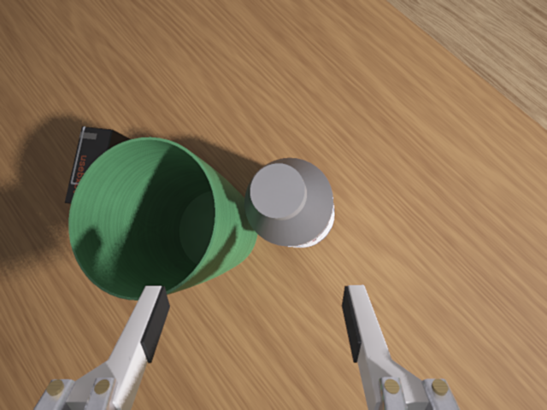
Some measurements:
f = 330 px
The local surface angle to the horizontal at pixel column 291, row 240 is 58°.
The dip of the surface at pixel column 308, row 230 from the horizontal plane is 57°.
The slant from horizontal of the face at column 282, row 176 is 0°.
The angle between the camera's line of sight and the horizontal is 77°.
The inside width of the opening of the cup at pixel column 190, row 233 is 91 mm.
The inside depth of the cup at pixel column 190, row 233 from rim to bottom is 124 mm.
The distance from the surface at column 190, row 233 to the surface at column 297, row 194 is 170 mm.
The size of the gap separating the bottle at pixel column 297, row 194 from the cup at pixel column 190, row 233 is 5 mm.
